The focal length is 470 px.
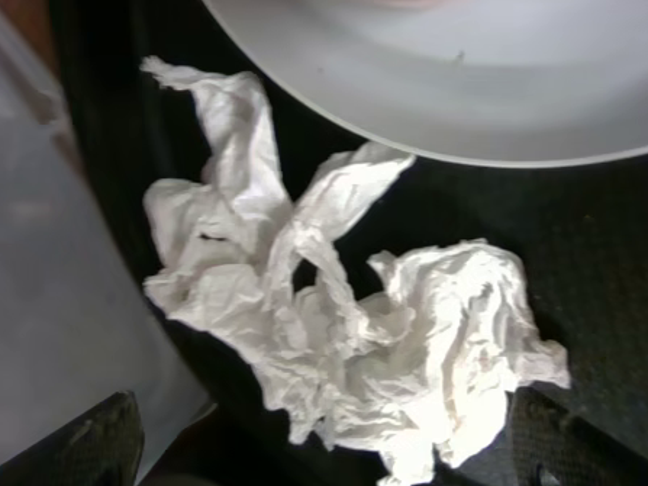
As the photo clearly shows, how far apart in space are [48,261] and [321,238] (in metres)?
0.121

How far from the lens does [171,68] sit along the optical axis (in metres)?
0.146

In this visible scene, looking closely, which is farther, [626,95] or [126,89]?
[126,89]

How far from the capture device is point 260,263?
0.405ft

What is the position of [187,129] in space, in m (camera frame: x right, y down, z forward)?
(-0.045, -0.037, 0.157)

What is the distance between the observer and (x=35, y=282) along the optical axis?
0.615 ft

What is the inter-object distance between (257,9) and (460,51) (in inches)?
2.21

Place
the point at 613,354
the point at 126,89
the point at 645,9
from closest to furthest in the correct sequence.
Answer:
the point at 645,9
the point at 613,354
the point at 126,89

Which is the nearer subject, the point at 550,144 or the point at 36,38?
the point at 550,144

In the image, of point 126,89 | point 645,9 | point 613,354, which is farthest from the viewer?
point 126,89

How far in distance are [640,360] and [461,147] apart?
8.1cm

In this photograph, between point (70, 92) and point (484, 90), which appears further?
point (70, 92)

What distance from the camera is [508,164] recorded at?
0.109 meters

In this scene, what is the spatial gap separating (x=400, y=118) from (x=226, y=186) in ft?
0.161

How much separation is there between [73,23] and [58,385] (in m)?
0.143

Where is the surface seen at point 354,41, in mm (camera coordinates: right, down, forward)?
(8, -55, 129)

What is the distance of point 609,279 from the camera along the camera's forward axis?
128 mm

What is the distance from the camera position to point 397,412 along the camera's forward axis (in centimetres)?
13.2

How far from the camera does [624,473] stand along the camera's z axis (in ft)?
0.199

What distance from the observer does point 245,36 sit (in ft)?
0.405

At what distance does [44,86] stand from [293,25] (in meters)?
0.097

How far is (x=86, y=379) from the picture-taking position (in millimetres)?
191

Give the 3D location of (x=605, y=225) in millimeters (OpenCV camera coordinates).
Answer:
(75, -5, 125)
